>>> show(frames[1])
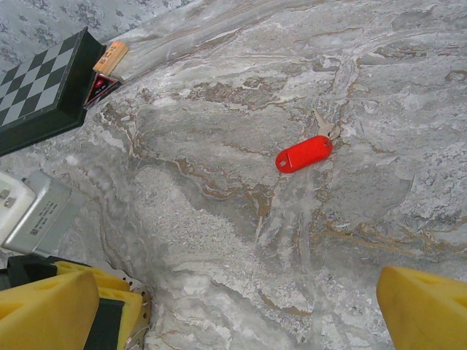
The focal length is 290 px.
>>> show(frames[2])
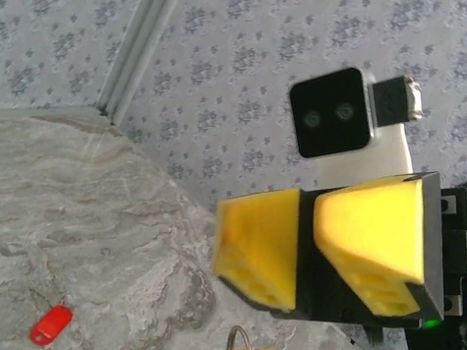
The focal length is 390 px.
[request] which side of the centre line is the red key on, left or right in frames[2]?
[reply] left
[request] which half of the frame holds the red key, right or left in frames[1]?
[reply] right
